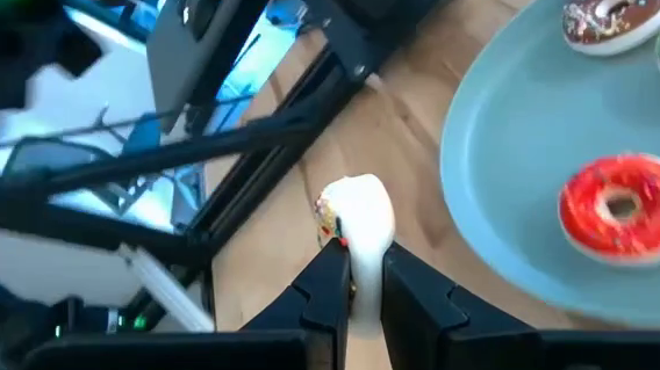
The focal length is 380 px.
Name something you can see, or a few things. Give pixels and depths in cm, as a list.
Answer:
- red donut [624,204]: 15.9 cm
- white-iced donut [357,215]: 10.0 cm

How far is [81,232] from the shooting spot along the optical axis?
1.294 ft

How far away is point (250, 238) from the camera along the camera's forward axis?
1.414 feet

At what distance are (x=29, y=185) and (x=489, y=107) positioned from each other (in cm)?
40.1

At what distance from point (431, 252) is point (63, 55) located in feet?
0.877

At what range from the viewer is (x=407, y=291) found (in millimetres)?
74

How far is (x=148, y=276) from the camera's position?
0.422 metres

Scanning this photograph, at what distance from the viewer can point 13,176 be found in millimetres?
346

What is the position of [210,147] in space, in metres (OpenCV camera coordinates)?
(-0.118, -0.037, 0.371)

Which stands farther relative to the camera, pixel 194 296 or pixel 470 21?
pixel 194 296

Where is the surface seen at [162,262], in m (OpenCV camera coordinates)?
(-0.203, 0.094, 0.450)

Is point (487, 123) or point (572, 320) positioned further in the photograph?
point (487, 123)

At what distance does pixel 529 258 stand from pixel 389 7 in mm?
229

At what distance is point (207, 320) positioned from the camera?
16.68 inches

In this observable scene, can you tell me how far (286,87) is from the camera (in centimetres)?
48.4

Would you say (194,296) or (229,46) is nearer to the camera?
(194,296)

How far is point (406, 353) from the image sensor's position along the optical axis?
0.076 m

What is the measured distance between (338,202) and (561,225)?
13.0 centimetres
